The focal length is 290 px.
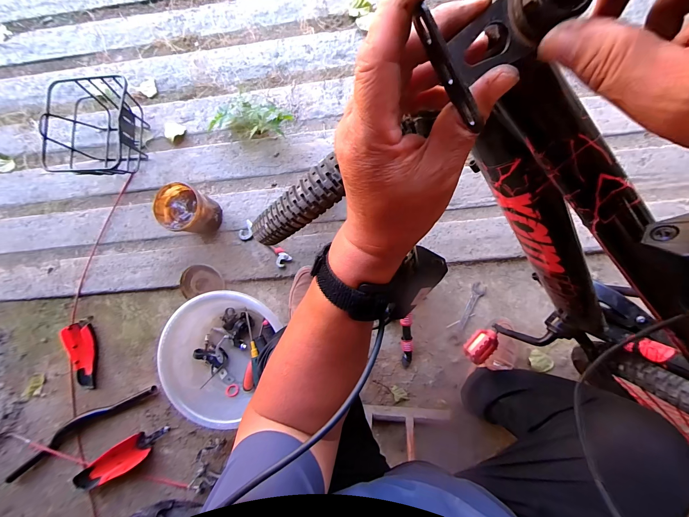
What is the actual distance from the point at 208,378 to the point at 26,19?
4.018ft

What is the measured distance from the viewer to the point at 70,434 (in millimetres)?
948

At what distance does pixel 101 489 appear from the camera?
902mm

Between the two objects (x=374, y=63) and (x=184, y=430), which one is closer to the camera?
(x=374, y=63)

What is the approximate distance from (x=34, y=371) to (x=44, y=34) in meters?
1.128

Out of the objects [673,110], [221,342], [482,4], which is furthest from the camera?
[221,342]

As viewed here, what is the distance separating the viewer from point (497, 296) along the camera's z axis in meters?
0.805

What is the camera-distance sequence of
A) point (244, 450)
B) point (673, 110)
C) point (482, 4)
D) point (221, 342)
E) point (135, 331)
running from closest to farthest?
point (673, 110) → point (482, 4) → point (244, 450) → point (221, 342) → point (135, 331)

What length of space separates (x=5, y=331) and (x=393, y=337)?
1.455 metres

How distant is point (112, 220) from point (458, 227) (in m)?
1.102

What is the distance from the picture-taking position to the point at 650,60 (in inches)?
4.71

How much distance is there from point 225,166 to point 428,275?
2.769 feet

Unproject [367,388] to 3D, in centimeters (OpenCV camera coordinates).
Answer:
(6.5, 37.0, 82.6)

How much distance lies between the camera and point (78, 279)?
1012 millimetres

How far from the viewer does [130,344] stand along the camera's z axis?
0.977 metres

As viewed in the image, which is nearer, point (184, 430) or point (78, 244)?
point (184, 430)

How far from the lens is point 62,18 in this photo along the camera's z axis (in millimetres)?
896

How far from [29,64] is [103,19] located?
10.77 inches

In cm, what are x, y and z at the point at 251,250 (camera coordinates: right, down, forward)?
(-28.5, -2.3, 88.9)

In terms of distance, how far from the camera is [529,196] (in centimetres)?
27.1

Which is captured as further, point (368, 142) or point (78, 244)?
point (78, 244)

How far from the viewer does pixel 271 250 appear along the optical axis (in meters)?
0.878

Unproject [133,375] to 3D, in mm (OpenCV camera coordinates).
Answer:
(-702, 390, 964)
